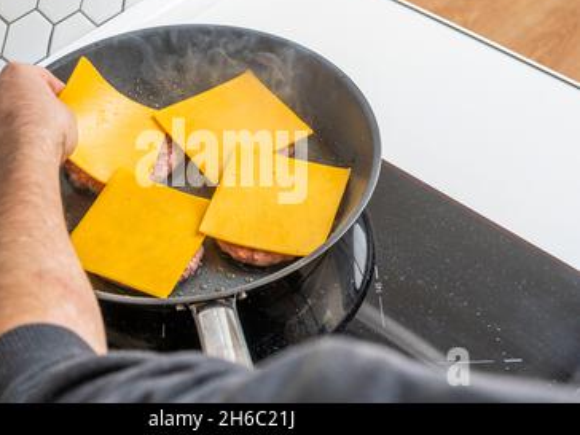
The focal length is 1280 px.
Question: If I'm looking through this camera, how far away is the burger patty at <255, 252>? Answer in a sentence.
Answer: The burger patty at <255, 252> appears at a camera distance of 102.9 centimeters.

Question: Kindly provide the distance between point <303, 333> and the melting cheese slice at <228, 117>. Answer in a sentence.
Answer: The actual distance between point <303, 333> and the melting cheese slice at <228, 117> is close to 22.3 centimeters.

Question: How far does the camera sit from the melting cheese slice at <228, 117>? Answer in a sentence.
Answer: The camera depth at the melting cheese slice at <228, 117> is 112.8 centimeters.

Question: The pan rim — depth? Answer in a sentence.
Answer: From the viewpoint of this photo, the pan rim is 94.4 centimeters away.

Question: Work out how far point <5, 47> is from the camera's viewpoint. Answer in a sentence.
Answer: The z-distance from the camera to point <5, 47> is 113.5 centimeters.

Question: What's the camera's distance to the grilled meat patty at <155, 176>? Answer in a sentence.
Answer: Along the camera's viewing axis, the grilled meat patty at <155, 176> is 109.9 centimeters out.

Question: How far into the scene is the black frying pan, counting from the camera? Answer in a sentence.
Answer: In camera coordinates, the black frying pan has a depth of 117.4 centimeters.

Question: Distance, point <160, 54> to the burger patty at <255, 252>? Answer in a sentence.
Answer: From point <160, 54> to the burger patty at <255, 252> it is 22.5 centimeters.

